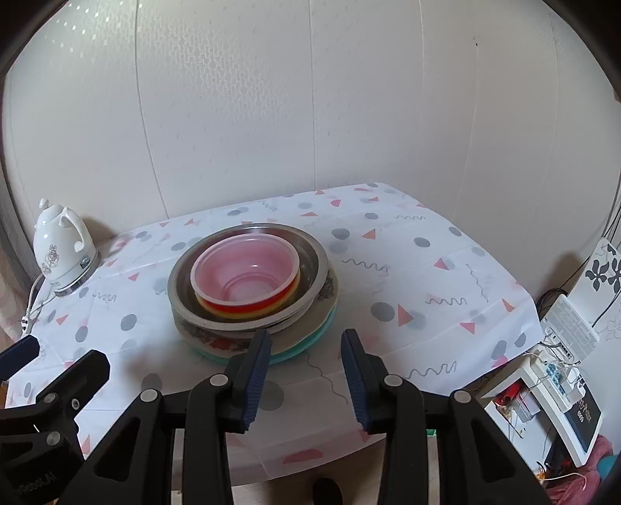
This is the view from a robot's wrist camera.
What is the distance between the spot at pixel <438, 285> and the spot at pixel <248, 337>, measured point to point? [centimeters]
I'd say 27.0 cm.
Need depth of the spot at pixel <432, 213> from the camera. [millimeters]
It's 467 mm away.
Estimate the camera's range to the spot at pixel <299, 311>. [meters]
Roughly 0.222 m.
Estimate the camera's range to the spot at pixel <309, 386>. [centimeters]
I'd say 21.4 cm.
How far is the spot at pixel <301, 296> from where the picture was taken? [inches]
The depth is 8.8 in.
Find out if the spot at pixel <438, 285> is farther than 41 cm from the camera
nope
